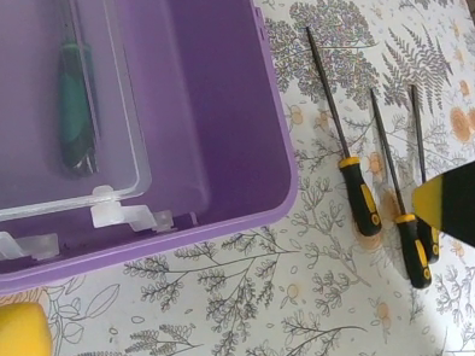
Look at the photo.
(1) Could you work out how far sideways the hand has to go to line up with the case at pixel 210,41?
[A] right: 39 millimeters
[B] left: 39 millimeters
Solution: B
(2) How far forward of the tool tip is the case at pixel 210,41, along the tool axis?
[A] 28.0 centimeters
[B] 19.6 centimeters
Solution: B
